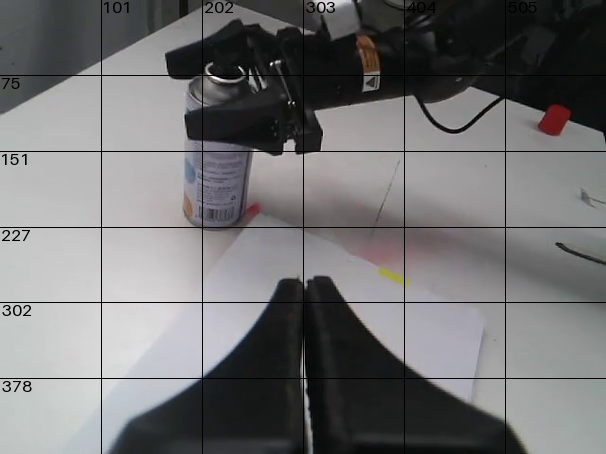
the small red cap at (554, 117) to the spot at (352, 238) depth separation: 248 mm
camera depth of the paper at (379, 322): 400 mm
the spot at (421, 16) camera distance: 360 mm
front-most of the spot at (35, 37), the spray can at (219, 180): The spray can at (219, 180)
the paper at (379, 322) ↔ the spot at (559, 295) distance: 205 mm
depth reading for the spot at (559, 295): 471 mm
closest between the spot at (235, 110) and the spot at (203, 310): The spot at (235, 110)
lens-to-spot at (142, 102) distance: 577 mm
